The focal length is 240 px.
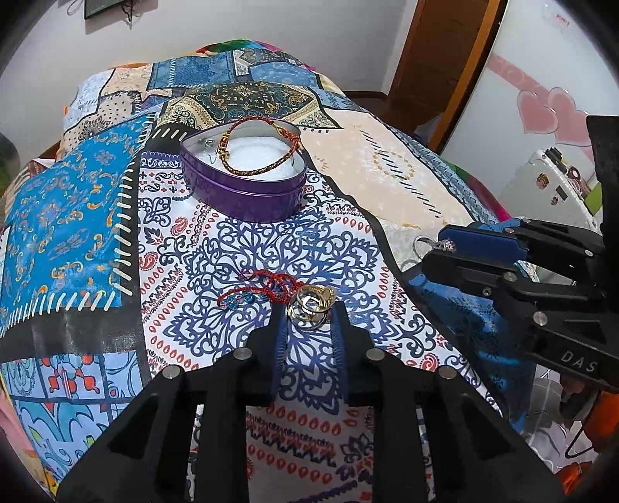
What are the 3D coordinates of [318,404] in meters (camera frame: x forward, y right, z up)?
(0.089, 0.003, -0.068)

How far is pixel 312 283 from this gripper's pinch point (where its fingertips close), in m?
0.016

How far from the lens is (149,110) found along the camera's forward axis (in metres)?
0.223

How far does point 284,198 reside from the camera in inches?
5.84

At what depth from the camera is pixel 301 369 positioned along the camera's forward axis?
0.333ft

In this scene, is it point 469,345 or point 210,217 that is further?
point 210,217

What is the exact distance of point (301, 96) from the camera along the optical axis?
0.991ft

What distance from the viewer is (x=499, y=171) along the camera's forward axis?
0.818m

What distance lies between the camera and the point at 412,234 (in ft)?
0.498

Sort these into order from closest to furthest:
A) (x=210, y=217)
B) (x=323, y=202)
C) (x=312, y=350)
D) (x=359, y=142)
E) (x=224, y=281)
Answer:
(x=312, y=350) < (x=224, y=281) < (x=210, y=217) < (x=323, y=202) < (x=359, y=142)

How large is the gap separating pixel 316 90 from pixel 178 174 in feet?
0.931

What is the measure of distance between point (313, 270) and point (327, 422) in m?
0.084

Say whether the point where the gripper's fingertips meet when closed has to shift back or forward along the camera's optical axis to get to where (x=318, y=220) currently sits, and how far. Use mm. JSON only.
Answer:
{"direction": "forward", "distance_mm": 23}

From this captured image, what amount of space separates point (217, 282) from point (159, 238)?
0.065 meters

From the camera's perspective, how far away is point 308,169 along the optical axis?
0.211 metres

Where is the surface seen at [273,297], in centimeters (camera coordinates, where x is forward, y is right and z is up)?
(12.8, -2.0, -2.6)

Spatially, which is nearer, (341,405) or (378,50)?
(341,405)

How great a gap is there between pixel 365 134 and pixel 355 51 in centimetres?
180.0

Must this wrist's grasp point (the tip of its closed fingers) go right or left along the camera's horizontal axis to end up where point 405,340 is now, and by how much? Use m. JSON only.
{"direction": "right", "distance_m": 0.052}

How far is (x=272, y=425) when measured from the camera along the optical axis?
0.081 m

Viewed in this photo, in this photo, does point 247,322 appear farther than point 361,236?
No

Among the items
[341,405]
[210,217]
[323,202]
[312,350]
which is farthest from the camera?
[323,202]

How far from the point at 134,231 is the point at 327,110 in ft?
1.006

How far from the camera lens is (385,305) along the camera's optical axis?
13.0cm

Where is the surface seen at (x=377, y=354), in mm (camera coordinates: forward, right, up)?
(77, 24, -37)

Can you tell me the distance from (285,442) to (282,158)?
0.164 m

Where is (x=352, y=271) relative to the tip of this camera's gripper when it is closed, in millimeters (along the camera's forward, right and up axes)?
(11, 25, 22)
